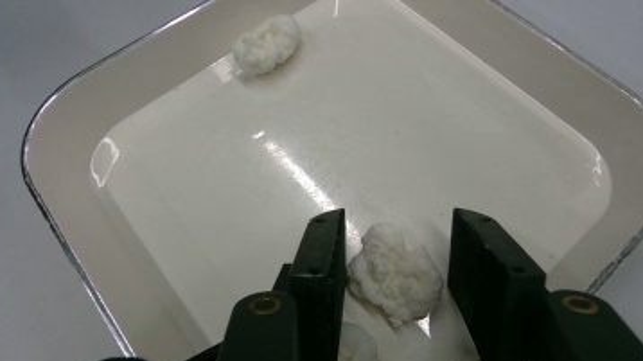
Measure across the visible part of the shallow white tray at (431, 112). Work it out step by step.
True size ≈ 17.2 cm
Edge pixels: (45, 211), (640, 102)
Size in pixels = √((640 − 45)² + (211 − 102)²) = 605 px
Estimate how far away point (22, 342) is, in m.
0.109
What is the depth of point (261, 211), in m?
0.121
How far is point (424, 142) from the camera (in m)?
0.130
